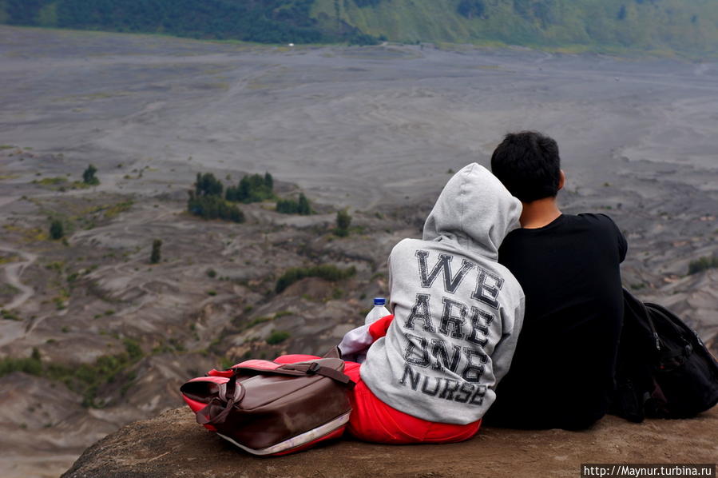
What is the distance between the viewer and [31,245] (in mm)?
36594

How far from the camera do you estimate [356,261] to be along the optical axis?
110 feet

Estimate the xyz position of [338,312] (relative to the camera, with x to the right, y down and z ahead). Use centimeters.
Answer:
(-77, 271, 2609)

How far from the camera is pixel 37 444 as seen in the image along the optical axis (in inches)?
747

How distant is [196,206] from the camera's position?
41656 mm

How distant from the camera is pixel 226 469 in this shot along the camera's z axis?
2.95 m

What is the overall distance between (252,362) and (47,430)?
18.9m

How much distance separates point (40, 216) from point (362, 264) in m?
20.4

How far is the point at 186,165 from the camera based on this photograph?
5434cm

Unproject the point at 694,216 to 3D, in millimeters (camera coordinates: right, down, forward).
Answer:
(20297, -1377, 42531)

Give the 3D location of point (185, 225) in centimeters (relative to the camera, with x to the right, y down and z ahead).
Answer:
(-973, -78, 3947)

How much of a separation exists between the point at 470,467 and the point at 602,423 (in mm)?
954

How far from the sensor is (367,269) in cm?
3262

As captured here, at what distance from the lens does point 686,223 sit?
41.1 metres

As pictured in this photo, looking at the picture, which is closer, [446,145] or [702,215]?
[702,215]

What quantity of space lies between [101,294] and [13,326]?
4002mm

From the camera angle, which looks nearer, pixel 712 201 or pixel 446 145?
pixel 712 201

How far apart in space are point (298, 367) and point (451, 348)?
26.3 inches

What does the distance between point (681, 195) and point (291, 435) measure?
163 ft

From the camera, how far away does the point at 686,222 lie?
41.2 m

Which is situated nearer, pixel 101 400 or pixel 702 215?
pixel 101 400

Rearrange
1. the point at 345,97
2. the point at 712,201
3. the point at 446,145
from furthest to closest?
1. the point at 345,97
2. the point at 446,145
3. the point at 712,201

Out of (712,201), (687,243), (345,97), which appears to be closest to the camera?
(687,243)
